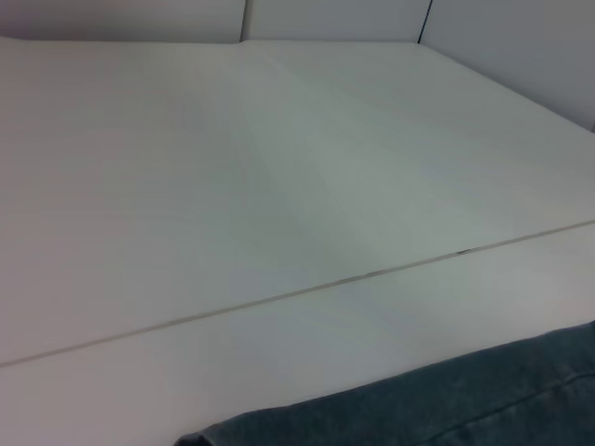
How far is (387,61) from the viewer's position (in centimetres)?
106.8

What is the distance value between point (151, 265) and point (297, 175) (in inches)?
8.81

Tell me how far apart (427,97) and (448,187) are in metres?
0.304

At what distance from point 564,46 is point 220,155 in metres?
0.652

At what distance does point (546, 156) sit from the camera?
81.5 cm

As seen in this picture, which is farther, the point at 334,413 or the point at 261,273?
the point at 261,273

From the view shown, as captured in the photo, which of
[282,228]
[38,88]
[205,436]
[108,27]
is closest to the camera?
[205,436]

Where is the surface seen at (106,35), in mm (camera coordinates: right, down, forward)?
(-282, -277, 890)

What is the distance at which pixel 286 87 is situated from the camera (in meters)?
0.857

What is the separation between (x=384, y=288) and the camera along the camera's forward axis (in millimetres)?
488

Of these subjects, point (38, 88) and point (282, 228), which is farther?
point (38, 88)

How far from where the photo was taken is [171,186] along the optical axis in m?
0.560

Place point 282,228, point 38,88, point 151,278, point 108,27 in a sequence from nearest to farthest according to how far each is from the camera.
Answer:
point 151,278
point 282,228
point 38,88
point 108,27

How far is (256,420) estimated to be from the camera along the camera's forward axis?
341mm

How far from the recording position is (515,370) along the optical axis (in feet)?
1.354

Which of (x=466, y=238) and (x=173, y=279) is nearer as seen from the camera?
(x=173, y=279)

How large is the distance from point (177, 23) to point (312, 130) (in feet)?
1.118

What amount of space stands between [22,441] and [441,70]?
95.2 cm

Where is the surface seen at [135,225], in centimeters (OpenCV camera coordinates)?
(-13.4, 0.2, 49.4)

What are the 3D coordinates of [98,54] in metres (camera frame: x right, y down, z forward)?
(-0.272, -0.230, 0.820)

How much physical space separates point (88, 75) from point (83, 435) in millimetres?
544

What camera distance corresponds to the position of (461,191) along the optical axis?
26.41 inches

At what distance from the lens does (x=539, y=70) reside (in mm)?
1025
